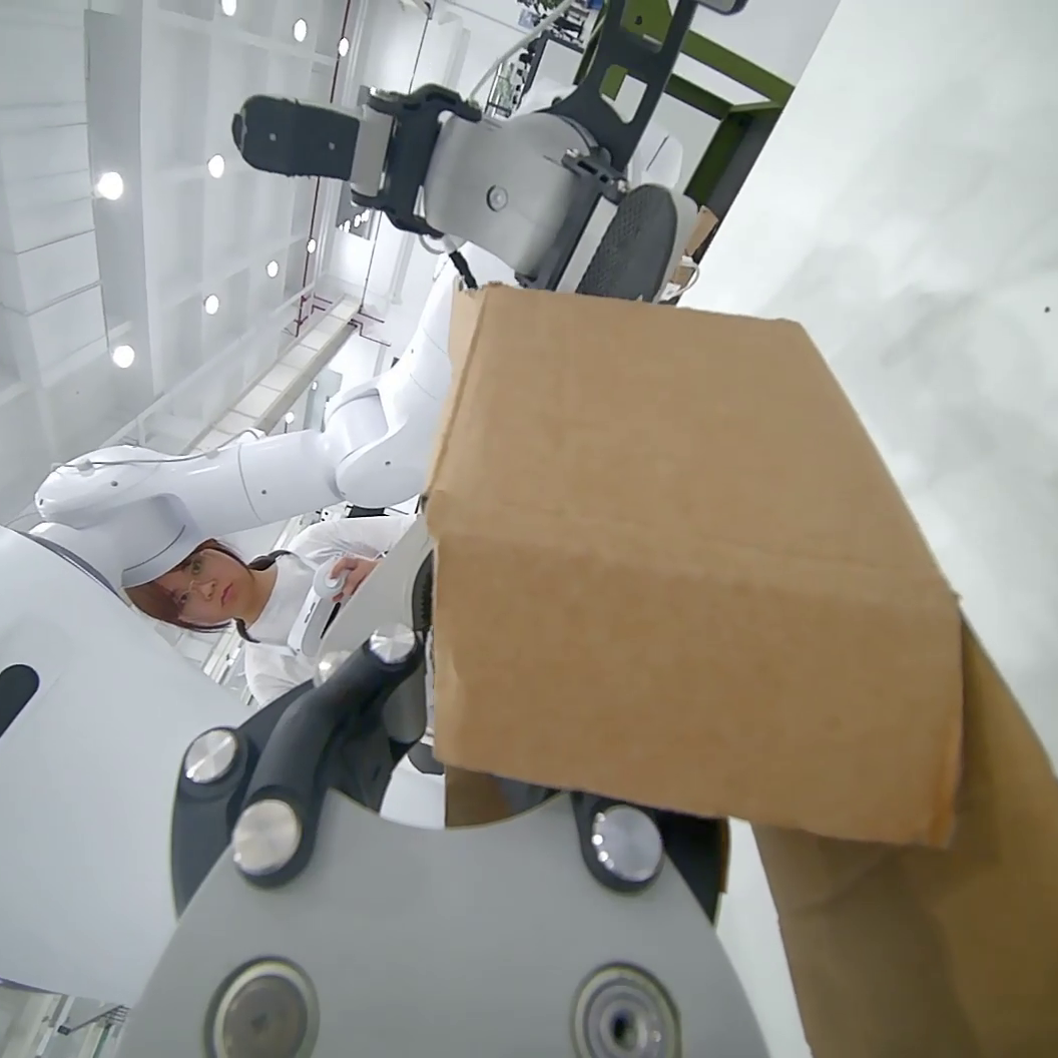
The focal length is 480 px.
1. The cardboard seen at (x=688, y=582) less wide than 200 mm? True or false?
true
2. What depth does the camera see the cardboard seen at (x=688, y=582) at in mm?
About 58 mm from the camera.
